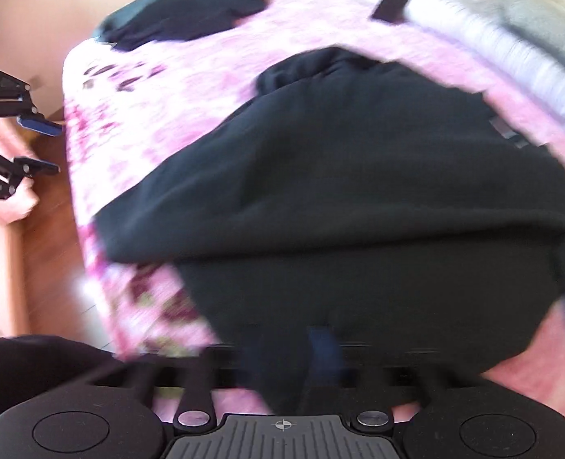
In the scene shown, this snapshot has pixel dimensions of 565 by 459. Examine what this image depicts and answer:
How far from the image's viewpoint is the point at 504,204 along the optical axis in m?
0.289

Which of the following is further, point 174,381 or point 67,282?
point 67,282

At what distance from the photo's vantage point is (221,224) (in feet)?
0.886

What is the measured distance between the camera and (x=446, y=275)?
0.248m

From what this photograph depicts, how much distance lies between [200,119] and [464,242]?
358mm

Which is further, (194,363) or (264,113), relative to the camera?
(264,113)

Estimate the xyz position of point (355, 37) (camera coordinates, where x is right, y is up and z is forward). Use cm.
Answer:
(16.0, 42.7, 55.9)

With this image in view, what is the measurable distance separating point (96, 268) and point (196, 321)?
5.07 inches

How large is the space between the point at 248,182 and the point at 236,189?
1.4 centimetres

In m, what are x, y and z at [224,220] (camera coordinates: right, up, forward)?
(-0.052, 0.008, 0.272)

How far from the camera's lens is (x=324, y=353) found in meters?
0.090

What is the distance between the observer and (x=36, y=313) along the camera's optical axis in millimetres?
814

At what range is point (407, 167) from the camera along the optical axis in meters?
0.319

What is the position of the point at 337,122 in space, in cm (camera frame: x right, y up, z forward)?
(6.8, 13.3, 35.6)

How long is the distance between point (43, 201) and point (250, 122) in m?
1.311

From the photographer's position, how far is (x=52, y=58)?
1173mm

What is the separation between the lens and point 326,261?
0.853 ft

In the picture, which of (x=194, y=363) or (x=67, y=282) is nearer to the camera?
(x=194, y=363)

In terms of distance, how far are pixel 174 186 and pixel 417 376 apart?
10.98 inches

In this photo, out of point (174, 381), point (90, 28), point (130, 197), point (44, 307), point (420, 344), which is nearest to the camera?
point (174, 381)

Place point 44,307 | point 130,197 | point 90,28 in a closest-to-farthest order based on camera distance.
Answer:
point 130,197, point 44,307, point 90,28

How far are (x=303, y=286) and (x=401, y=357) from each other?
0.169 m

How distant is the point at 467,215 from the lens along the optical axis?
27.2 cm
